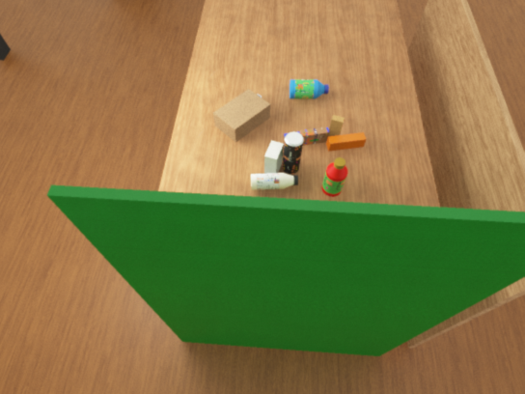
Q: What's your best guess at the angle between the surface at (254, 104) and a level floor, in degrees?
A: Approximately 0 degrees
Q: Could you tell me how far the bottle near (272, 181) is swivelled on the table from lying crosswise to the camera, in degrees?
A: Approximately 3 degrees
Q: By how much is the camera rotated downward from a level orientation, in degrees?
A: Approximately 56 degrees
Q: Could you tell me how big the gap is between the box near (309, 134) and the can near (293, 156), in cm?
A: Approximately 7 centimetres
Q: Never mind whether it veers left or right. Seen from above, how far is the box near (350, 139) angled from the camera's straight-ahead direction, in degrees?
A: Approximately 80 degrees
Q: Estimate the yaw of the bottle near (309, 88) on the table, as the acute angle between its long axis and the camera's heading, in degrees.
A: Approximately 89 degrees
